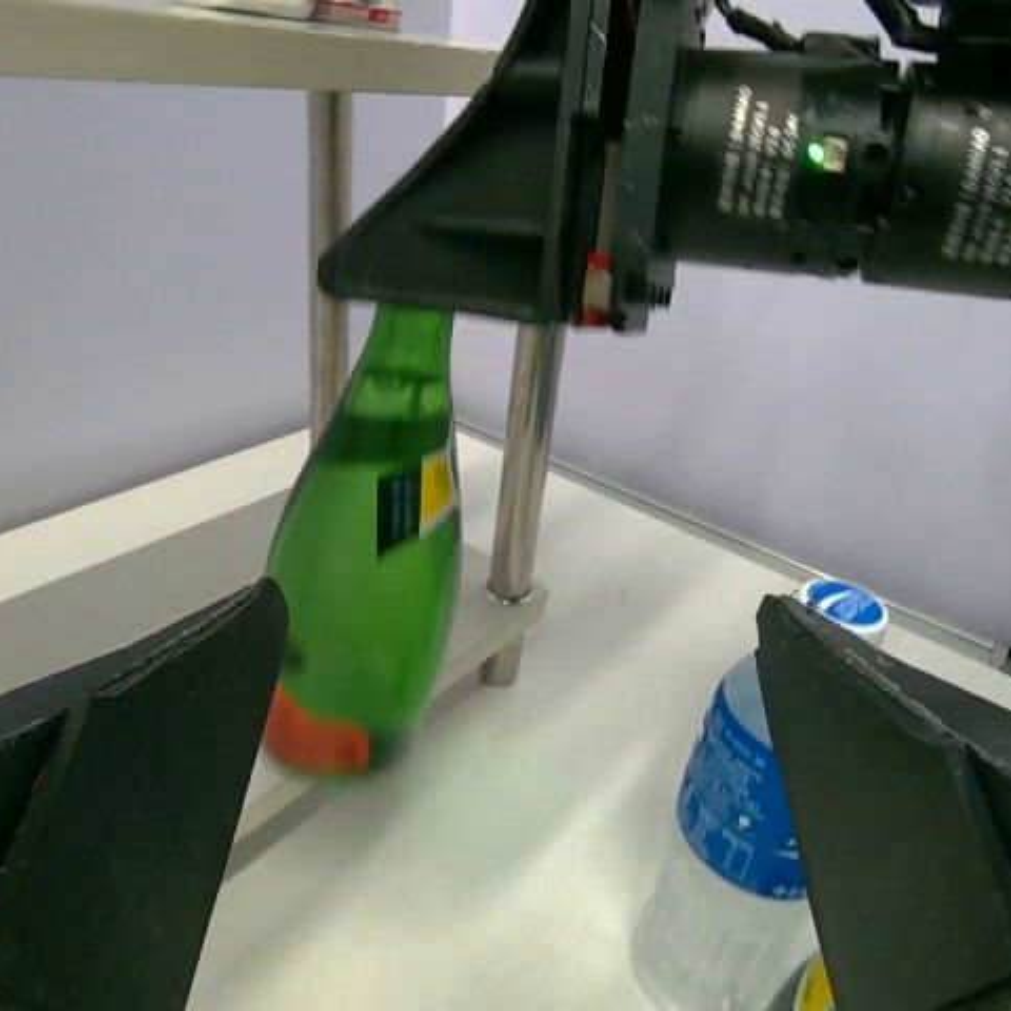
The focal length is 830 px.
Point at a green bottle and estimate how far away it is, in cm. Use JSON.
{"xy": [365, 559], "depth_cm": 26.8}
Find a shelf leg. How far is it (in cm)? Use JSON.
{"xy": [538, 363], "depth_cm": 41.8}
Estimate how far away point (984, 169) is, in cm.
19.5
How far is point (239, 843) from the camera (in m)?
0.392
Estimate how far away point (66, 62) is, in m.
0.184
